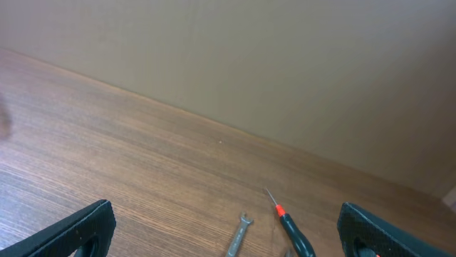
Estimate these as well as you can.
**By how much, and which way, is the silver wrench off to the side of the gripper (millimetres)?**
right by 29 millimeters

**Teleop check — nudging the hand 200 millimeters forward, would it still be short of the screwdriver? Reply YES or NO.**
NO

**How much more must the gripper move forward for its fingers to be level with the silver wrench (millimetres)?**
184 millimeters

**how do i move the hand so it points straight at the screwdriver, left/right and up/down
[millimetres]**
right by 104 millimeters, down by 207 millimeters

